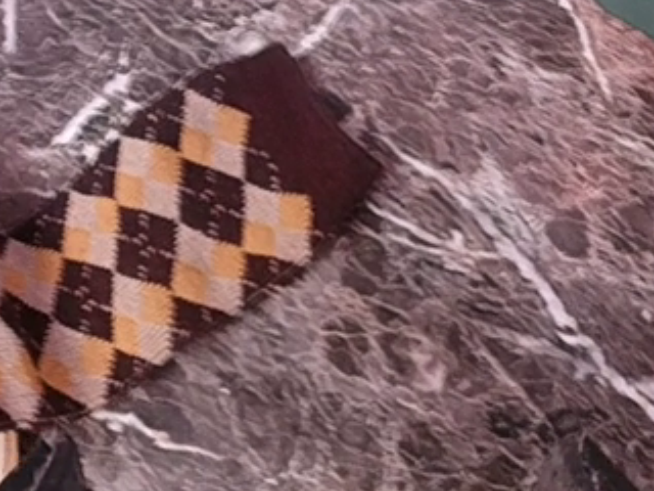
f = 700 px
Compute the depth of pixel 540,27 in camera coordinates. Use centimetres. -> 25.1 centimetres
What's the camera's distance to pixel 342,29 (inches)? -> 10.1 inches
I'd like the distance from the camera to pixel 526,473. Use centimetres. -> 20.8 centimetres
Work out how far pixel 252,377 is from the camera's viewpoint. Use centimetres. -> 22.3 centimetres
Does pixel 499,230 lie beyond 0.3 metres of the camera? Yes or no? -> no
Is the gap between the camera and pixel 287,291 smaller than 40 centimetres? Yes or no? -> yes
